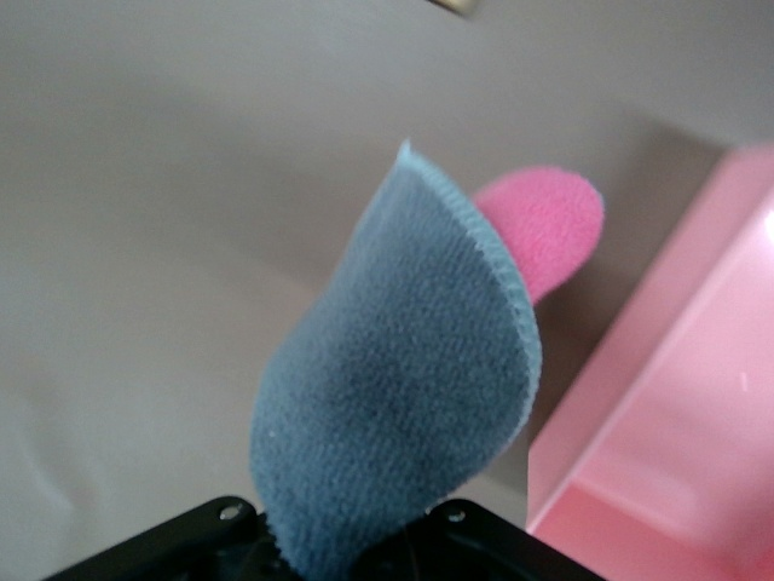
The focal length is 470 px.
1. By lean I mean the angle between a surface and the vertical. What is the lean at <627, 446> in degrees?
90 deg
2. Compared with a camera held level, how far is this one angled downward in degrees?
70 deg
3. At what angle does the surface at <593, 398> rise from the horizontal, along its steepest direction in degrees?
85 deg
